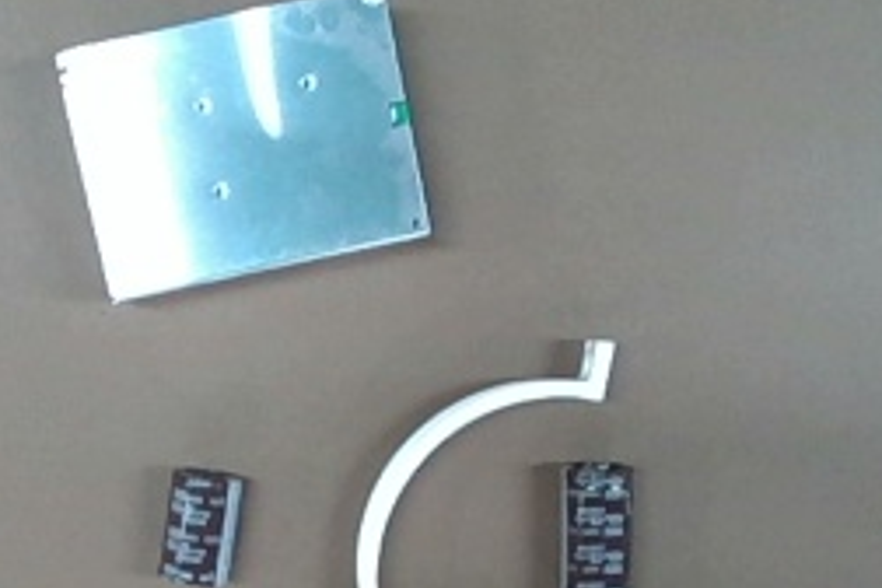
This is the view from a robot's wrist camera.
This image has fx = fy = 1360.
### Confirm or deny: the metal plate at <243, 138> is wider than 0.07 m. Reply YES or NO.
YES

### How far away does the metal plate at <243, 138> sit from the point where this was shot? No need to be exact.
0.53 m

